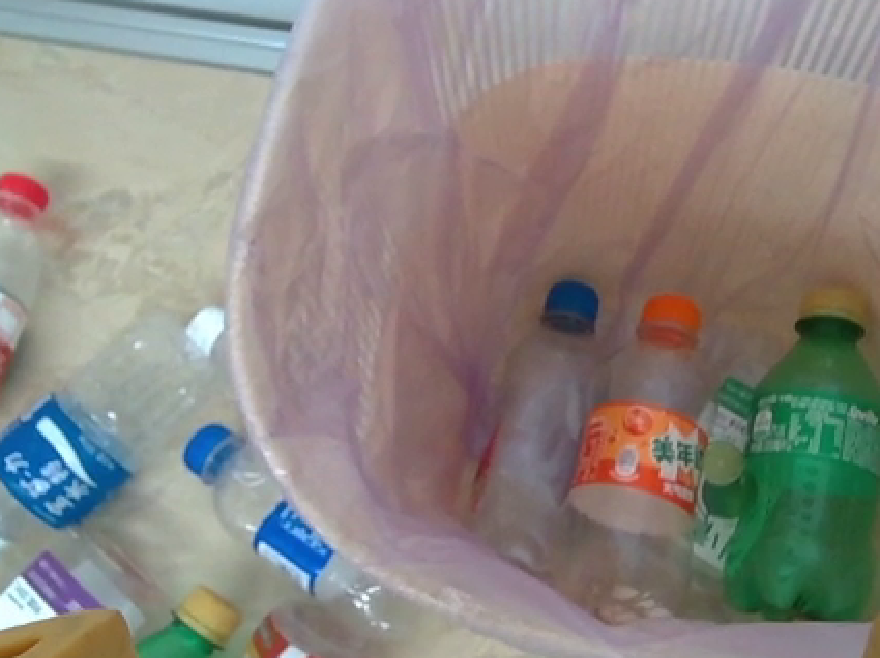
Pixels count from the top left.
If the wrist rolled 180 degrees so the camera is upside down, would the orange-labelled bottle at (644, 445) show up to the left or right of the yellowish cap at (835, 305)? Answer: right
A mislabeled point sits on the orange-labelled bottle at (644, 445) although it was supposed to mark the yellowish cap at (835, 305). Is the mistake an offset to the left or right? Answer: left
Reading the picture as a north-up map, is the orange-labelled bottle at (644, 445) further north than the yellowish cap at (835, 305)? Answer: no
